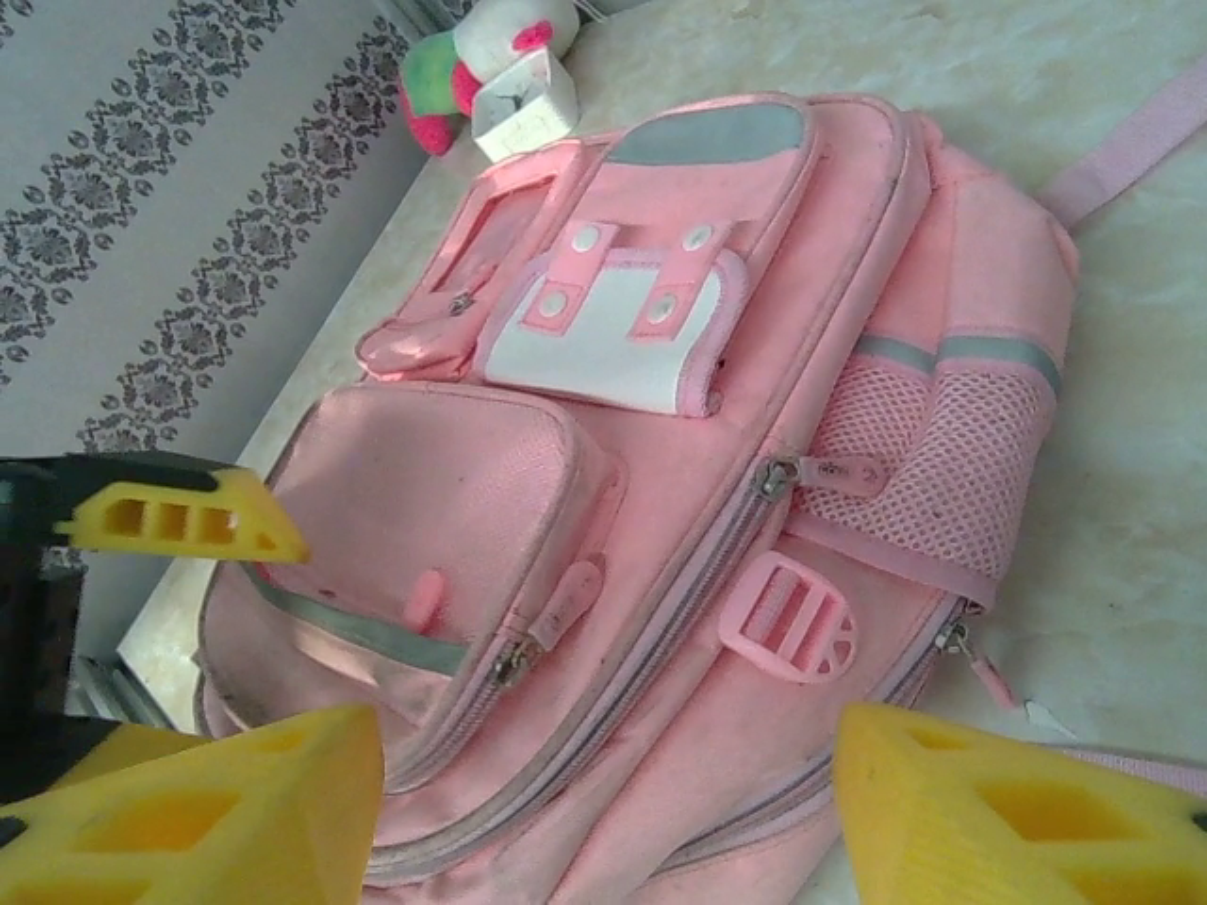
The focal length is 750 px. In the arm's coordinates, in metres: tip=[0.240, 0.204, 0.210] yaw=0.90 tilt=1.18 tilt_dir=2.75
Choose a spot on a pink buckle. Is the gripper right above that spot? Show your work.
Pink buckle: pixel (789, 619)
Spot straight below the gripper: (970, 896)
Offset right in the image ≈ -0.016 m
Offset up in the image ≈ 0.069 m
Image right, in the arm's axes = (cos(yaw), sin(yaw)) = (cos(0.90), sin(0.90)) = (0.622, 0.783)
Image up, in the arm's axes = (-sin(yaw), cos(yaw)) = (-0.783, 0.622)
Move = offset right * image right + offset up * image up = -0.016 * (0.622, 0.783) + 0.069 * (-0.783, 0.622) = (-0.064, 0.030) m
Goal = tip + move = (0.240, 0.204) + (-0.064, 0.030) = (0.176, 0.234) m
Distance to move = sqrt((-0.064)^2 + 0.030^2) = 0.071 m
Lined up (within 0.02 m)? 0.071 >= 0.02, so no
